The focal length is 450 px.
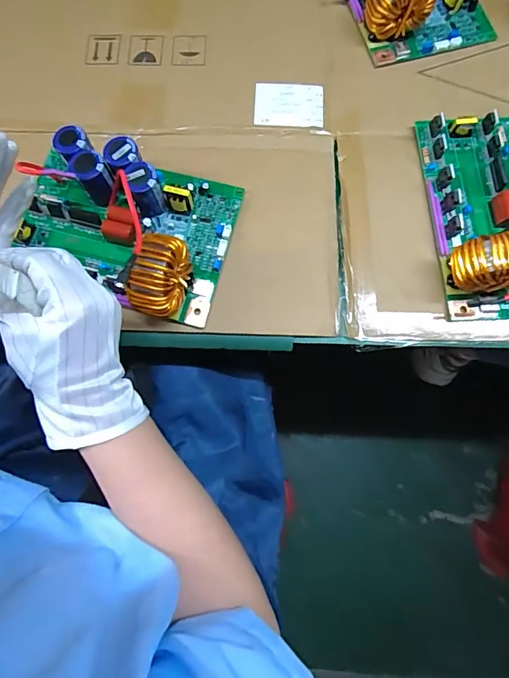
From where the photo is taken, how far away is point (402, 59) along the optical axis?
17.40 inches

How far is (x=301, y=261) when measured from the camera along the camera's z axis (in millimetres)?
407

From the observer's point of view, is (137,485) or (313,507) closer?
(137,485)

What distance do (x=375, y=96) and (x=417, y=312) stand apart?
0.228 m

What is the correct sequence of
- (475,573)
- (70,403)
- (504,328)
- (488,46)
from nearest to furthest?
1. (70,403)
2. (504,328)
3. (488,46)
4. (475,573)

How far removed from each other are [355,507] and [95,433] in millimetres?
882

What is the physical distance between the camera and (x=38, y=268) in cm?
28.0

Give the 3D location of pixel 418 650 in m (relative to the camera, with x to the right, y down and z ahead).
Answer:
(0.320, 0.596, 1.021)

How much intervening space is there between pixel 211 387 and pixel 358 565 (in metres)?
0.763

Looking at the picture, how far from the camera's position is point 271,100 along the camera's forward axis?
1.410 feet

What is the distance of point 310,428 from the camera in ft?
3.386

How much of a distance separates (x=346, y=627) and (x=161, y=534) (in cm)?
87.7

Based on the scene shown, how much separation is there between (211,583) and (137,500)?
0.072 m

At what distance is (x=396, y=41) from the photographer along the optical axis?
0.436 m

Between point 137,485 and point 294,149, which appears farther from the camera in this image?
point 294,149

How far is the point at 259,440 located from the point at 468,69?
44.6 cm

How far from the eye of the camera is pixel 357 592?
1.052 metres

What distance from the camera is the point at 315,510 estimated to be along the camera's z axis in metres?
1.075

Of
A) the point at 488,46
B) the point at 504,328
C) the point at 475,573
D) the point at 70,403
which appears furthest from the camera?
the point at 475,573

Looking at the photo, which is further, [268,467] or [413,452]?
[413,452]

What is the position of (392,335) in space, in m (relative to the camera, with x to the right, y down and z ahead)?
(0.120, -0.006, 0.406)

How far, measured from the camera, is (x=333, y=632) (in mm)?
1037

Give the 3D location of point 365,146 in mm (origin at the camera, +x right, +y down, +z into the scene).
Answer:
(111, -193, 429)
